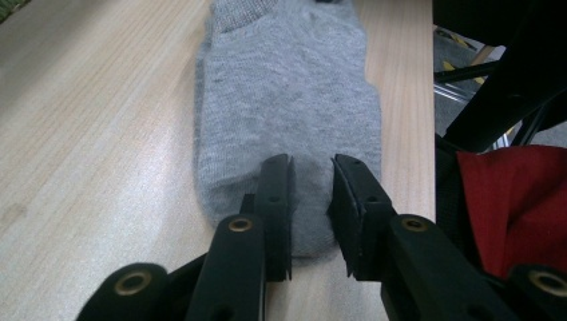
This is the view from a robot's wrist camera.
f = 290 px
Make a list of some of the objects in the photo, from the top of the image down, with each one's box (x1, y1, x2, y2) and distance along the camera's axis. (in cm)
black chair: [444, 0, 567, 152]; 31.7 cm
red cloth: [457, 146, 567, 278]; 20.8 cm

